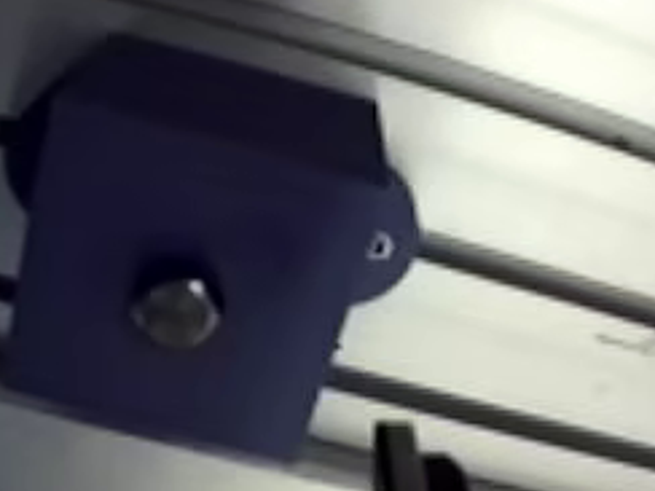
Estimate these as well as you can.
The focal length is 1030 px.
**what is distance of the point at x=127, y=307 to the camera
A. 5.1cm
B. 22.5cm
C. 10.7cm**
B

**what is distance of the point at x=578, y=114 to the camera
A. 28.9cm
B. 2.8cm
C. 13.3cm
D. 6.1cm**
A

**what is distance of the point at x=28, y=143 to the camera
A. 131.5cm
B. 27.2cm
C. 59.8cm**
B

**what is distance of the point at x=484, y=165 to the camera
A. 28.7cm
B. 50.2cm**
A

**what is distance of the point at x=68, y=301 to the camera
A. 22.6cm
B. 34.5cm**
A

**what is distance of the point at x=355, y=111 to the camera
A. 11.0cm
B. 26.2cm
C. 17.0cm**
B

